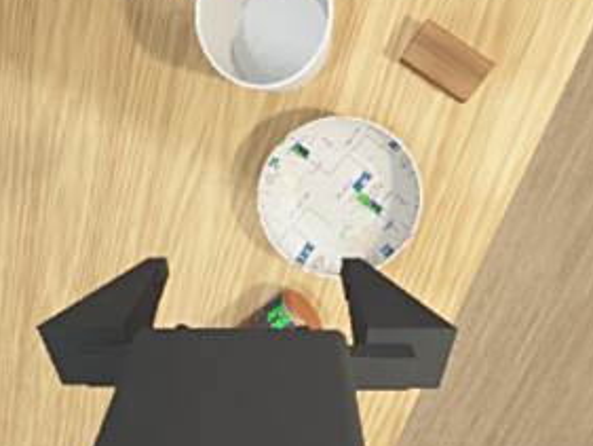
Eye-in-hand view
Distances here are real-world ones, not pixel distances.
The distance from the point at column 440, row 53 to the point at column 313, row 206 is 5.9 inches.
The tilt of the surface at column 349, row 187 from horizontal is 0°.
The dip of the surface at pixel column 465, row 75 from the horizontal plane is 0°.
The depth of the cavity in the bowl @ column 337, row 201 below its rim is 1.2 inches.
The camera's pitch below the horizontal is 76°.
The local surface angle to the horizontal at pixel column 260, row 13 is 0°.
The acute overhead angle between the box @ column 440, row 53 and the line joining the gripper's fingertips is 33°.
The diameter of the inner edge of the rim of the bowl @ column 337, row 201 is 5.0 inches.
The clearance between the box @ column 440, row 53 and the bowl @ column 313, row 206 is 2.0 inches.
